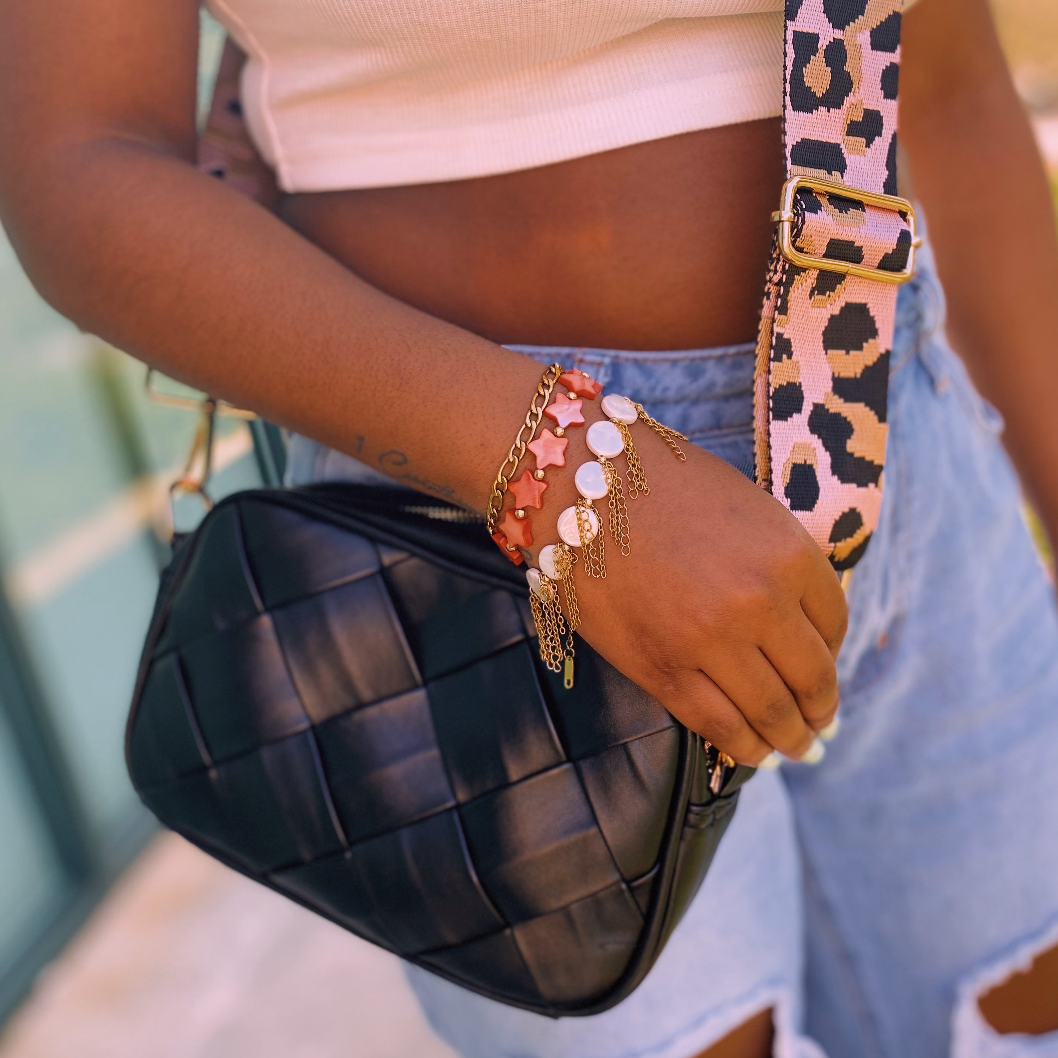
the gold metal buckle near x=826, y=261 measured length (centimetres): 4.9
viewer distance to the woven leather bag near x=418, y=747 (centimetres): 47.1
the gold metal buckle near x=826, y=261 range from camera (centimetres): 42.6
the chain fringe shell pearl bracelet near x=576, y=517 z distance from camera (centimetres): 39.7
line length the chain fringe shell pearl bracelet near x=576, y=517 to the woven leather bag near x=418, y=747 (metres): 0.124
